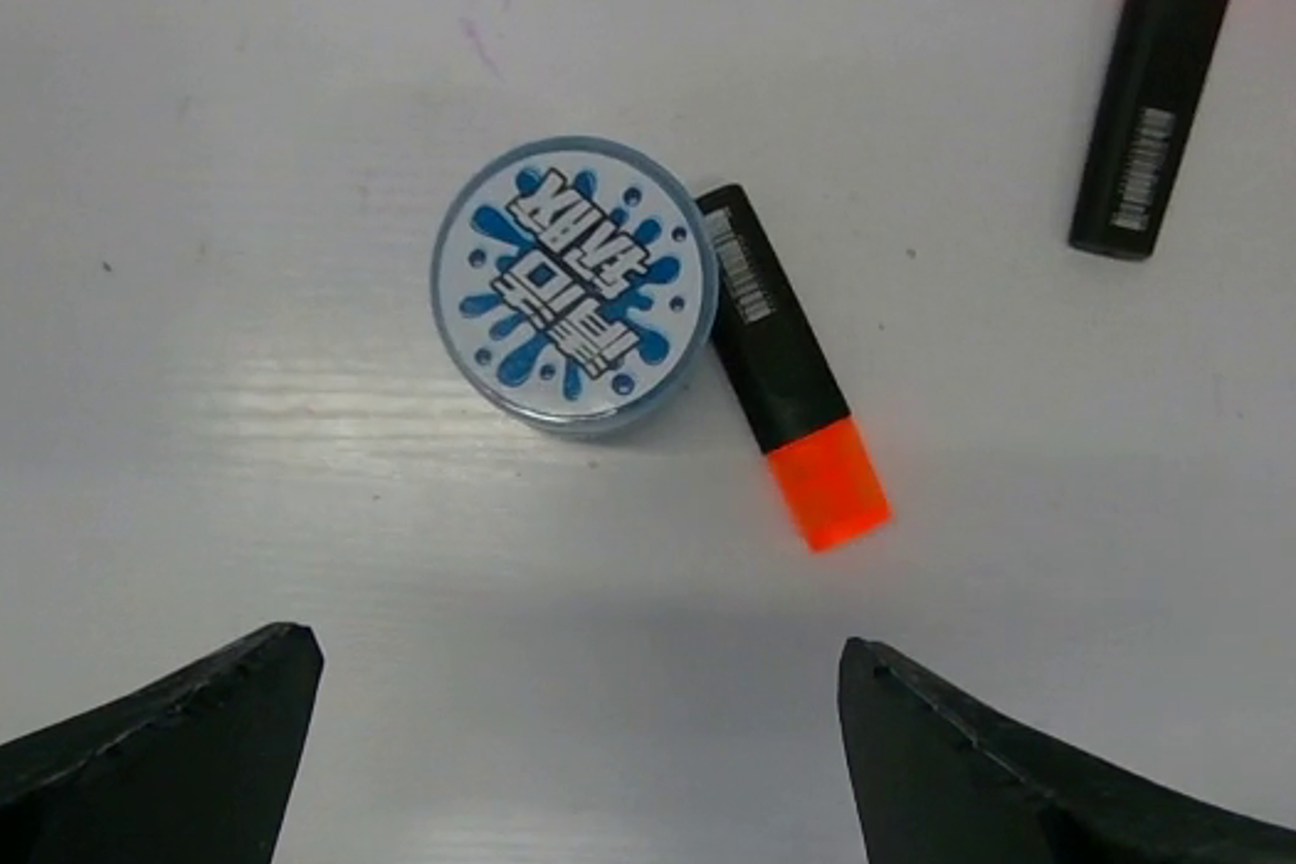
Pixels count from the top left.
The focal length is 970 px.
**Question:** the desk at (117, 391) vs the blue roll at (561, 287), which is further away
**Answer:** The desk

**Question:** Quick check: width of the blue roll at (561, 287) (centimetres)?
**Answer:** About 6.1 cm

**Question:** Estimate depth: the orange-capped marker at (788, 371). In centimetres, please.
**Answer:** About 26.8 cm

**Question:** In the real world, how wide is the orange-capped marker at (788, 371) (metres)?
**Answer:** About 0.026 m

